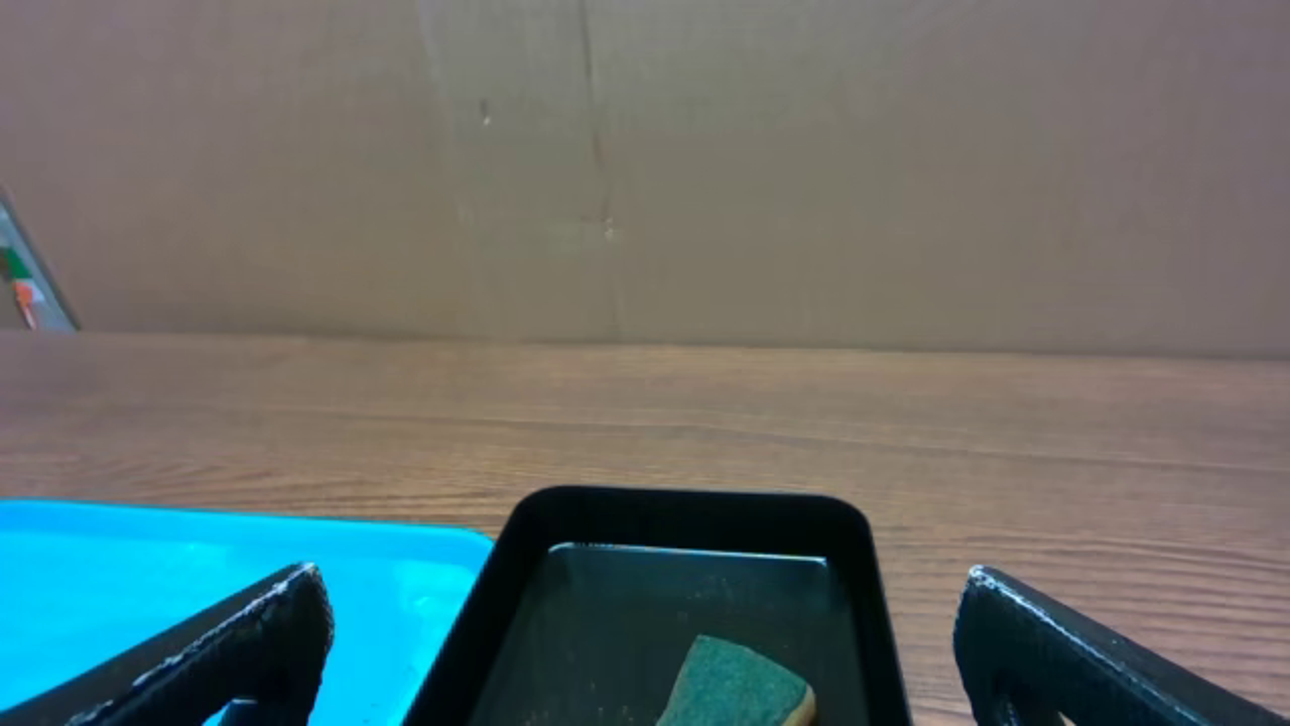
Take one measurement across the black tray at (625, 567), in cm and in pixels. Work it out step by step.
Physical span ≈ 18.8 cm
Edges: (464, 606), (883, 606)
Apparent span = 883 - 464 = 419 px
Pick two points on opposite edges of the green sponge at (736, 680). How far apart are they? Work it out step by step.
Physical span ≈ 5.0 cm
Edges: (678, 680), (803, 680)
Apparent span = 803 - 678 = 125 px
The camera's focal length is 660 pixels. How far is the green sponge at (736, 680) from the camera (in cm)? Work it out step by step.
Distance from the camera = focal length · physical span / apparent span = 660 · 5.0 / 125 = 26.4 cm
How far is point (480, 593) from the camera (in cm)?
30.4
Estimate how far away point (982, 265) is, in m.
0.56
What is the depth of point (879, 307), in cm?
59.6
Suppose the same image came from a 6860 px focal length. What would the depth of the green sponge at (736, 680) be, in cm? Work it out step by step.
Distance from the camera = focal length · physical span / apparent span = 6860 · 5.0 / 125 = 274.4 cm
